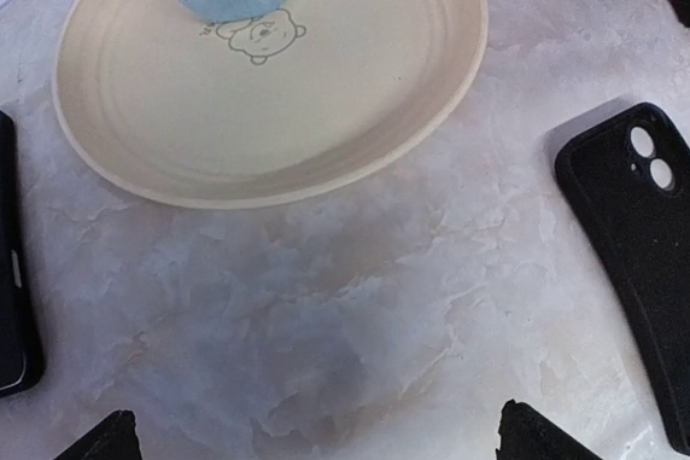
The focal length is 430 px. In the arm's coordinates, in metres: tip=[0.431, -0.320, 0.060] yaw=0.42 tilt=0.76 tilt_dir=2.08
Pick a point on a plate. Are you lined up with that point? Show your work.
Plate: at (279, 109)
Where the gripper would land, going straight down: (330, 409)
Error right in the image: about -0.017 m
Error up in the image: about 0.118 m
Image right, in the arm's axes = (cos(yaw), sin(yaw)) = (cos(0.42), sin(0.42)) = (0.913, 0.408)
Image up, in the arm's axes = (-sin(yaw), cos(yaw)) = (-0.408, 0.913)
Move = error right * image right + error up * image up = -0.017 * (0.913, 0.408) + 0.118 * (-0.408, 0.913) = (-0.064, 0.101) m
Target = tip + move = (0.431, -0.320) + (-0.064, 0.101) = (0.367, -0.219) m
Distance to move = sqrt((-0.064)^2 + 0.101^2) = 0.120 m
Lined up (within 0.02 m)? 0.120 >= 0.02, so no
